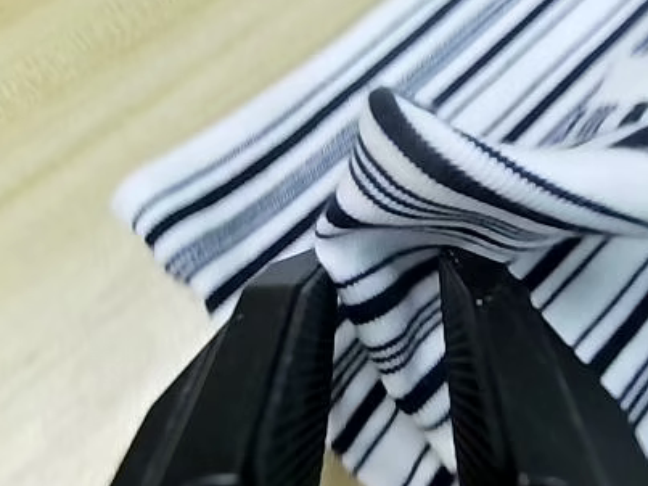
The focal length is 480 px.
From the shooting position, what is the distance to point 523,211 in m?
0.069

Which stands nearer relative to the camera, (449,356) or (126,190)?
(449,356)

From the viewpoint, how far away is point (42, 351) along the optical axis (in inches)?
4.54

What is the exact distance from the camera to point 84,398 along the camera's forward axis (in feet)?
0.364

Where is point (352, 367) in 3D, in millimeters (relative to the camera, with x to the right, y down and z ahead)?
(6, 25, 99)

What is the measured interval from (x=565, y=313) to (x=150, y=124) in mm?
107

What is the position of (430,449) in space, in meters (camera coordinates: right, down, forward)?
(0.021, 0.041, 0.095)

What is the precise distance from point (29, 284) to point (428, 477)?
0.096 metres

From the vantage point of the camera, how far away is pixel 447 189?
0.226 feet

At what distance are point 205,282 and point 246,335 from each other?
4.7 cm

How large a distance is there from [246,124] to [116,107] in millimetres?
33

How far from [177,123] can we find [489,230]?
8.3 cm

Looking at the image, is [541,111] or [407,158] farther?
[541,111]

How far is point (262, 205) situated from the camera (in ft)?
0.384

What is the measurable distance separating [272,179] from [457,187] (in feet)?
0.197

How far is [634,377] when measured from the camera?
9.3 centimetres

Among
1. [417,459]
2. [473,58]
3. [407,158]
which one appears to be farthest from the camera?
[473,58]

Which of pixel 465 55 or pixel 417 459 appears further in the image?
pixel 465 55

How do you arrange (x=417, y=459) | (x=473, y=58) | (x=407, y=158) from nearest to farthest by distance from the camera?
(x=407, y=158) → (x=417, y=459) → (x=473, y=58)

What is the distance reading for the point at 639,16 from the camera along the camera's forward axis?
0.421 feet

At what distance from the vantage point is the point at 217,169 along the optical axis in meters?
0.121

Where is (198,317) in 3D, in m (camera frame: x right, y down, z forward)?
(-0.026, 0.016, 0.109)

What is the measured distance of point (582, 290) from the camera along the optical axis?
98 millimetres
